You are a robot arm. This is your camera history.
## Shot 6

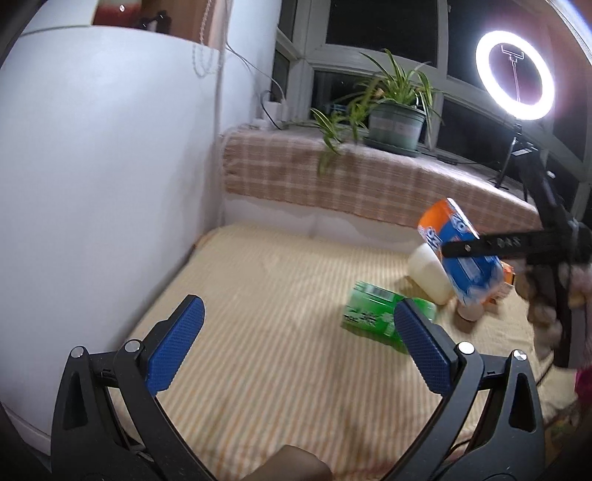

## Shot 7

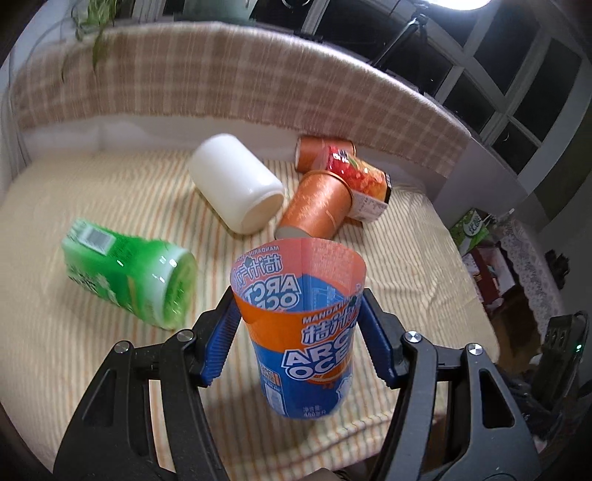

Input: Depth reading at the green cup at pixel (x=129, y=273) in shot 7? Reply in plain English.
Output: Roughly 12.1 cm from the viewpoint.
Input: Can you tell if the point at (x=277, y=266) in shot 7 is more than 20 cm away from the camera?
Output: No.
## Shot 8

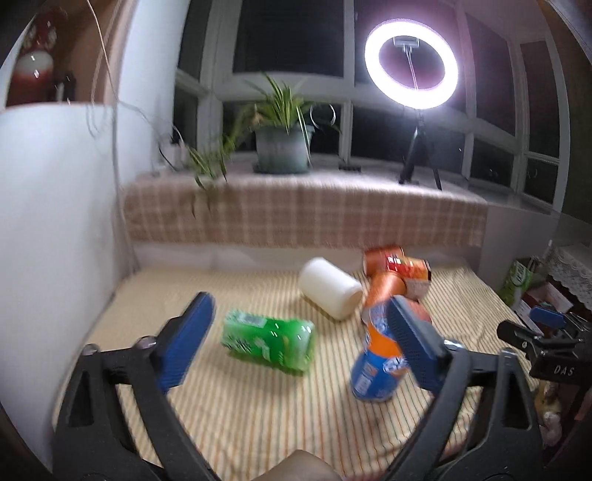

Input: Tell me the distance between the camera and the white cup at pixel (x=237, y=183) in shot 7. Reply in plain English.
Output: Roughly 20.4 cm.
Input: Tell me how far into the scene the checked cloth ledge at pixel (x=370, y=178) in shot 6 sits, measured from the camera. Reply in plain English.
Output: Approximately 41.3 cm.
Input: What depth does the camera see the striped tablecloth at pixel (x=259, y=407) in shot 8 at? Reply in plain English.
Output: The striped tablecloth at pixel (x=259, y=407) in shot 8 sits about 20.7 cm away.
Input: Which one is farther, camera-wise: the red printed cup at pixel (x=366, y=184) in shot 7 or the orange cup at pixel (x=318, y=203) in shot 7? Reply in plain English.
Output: The red printed cup is the farther one.
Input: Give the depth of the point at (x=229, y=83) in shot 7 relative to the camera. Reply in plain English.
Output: The depth is 24.3 cm.
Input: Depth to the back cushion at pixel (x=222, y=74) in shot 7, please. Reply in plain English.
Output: The camera is 22.9 cm from the back cushion at pixel (x=222, y=74) in shot 7.
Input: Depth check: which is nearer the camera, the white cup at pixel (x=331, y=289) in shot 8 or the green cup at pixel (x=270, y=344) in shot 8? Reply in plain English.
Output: That would be the green cup.
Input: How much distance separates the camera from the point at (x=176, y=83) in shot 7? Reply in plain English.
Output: 21.9 cm from the camera.
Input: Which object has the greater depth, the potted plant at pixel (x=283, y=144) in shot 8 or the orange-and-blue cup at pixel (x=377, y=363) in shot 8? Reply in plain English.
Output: The potted plant.
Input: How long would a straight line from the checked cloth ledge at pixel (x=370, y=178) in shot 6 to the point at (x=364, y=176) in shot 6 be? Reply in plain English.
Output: Best guess: 1.1 cm.
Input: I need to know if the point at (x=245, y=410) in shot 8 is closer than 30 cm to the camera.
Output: Yes.
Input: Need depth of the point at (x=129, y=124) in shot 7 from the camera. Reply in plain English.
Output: 24.2 cm from the camera.
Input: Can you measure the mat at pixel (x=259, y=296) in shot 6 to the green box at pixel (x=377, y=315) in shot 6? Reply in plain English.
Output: Just about 16.8 cm.
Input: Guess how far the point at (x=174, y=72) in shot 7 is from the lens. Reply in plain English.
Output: The camera is 20.6 cm from the point at (x=174, y=72) in shot 7.
